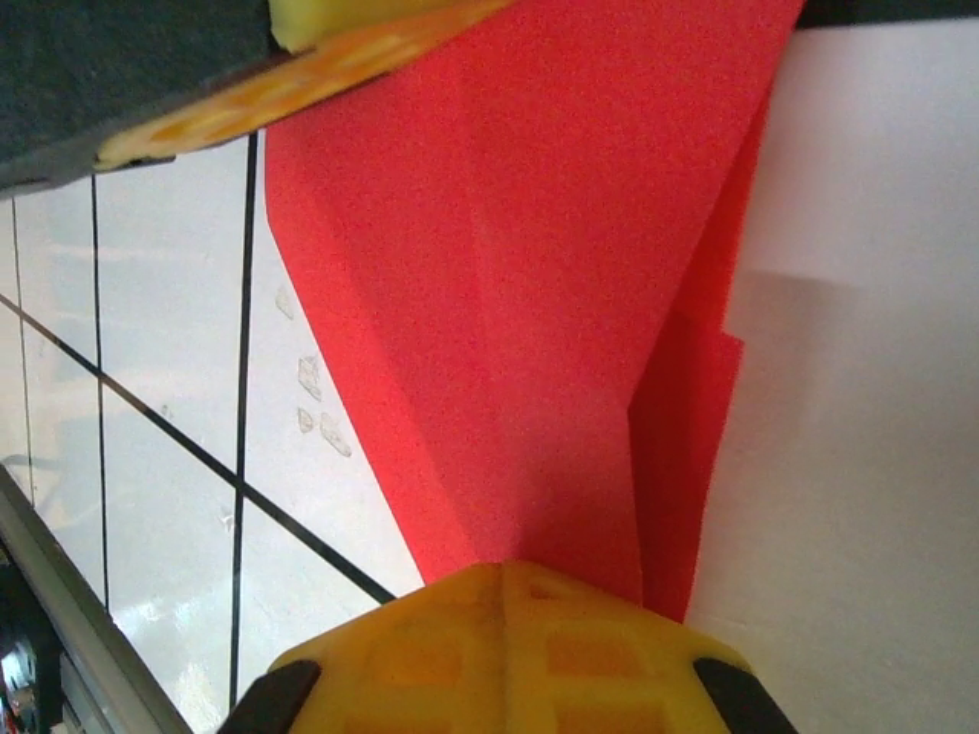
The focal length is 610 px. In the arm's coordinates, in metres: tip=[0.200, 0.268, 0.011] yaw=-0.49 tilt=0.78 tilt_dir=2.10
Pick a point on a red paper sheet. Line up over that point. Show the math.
Red paper sheet: at (487, 214)
Spot straight below the gripper: (517, 588)
Error right in the picture: about 0.001 m
Error up in the picture: about 0.057 m
Picture right, in the arm's axes = (cos(yaw), sin(yaw)) = (cos(-0.49), sin(-0.49)) = (0.882, -0.471)
Picture up, in the arm's axes = (-sin(yaw), cos(yaw)) = (0.471, 0.882)
Move = error right * picture right + error up * picture up = 0.001 * (0.882, -0.471) + 0.057 * (0.471, 0.882) = (0.028, 0.050) m
Goal = tip + move = (0.200, 0.268) + (0.028, 0.050) = (0.228, 0.318) m
Distance to move = sqrt(0.028^2 + 0.050^2) = 0.057 m
Lined up before moving (within 0.02 m)? 0.057 >= 0.02, so no
